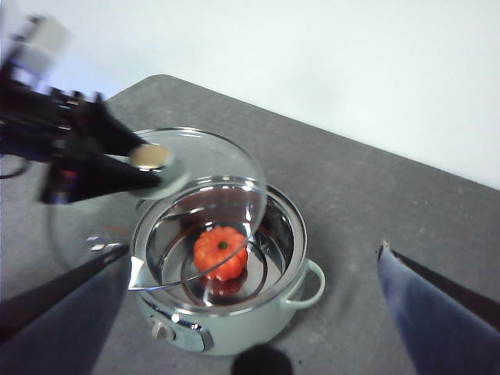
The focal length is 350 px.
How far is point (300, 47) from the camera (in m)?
0.796
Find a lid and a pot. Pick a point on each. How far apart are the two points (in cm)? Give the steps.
Lid: at (96, 233), depth ≈ 65.4 cm
Pot: at (198, 318), depth ≈ 40.5 cm
Gap across the image ≈ 23.8 cm
Depth gap = 65.4 - 40.5 = 24.9 cm
Total distance = √(gap across the image² + depth gap²) = √(23.8² + 24.9²) = 34.4 cm
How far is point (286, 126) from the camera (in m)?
0.903
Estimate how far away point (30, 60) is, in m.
0.319
